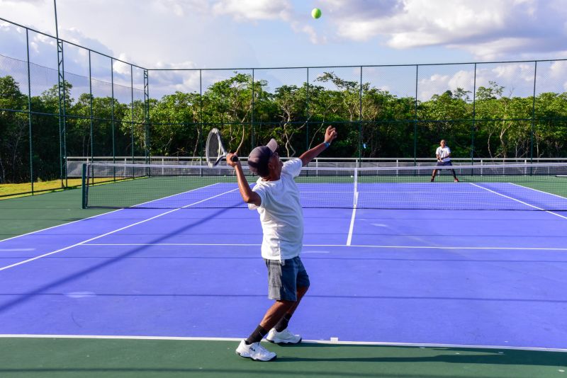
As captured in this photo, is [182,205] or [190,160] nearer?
[182,205]

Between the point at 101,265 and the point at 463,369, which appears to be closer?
the point at 463,369

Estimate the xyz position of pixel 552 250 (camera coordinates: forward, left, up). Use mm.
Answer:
(8688, -4276, -975)

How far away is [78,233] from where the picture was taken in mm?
10578

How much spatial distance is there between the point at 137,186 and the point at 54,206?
7.01 meters

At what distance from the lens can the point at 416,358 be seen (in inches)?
170

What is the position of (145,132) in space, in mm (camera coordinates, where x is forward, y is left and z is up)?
(27562, 6953, 2878)

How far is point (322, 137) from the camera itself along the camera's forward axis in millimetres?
30406

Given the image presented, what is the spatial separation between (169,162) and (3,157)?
347 inches

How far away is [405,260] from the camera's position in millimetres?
7980

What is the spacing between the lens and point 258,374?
4.09m

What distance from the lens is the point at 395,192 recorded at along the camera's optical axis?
1895 cm

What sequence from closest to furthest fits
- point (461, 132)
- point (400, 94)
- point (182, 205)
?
point (182, 205)
point (400, 94)
point (461, 132)

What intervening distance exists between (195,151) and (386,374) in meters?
25.0

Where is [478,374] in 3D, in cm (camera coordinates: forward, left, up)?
(404, -144, -137)

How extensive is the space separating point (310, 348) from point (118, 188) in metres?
17.8

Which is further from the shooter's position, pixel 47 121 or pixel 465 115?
pixel 465 115

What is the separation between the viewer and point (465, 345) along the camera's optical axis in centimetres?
461

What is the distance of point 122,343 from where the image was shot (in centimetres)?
467

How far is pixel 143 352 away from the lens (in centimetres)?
448

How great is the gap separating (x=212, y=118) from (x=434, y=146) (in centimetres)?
1322

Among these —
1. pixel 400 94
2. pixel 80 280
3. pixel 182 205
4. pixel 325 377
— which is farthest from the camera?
pixel 400 94

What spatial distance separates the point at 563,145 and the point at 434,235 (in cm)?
2705
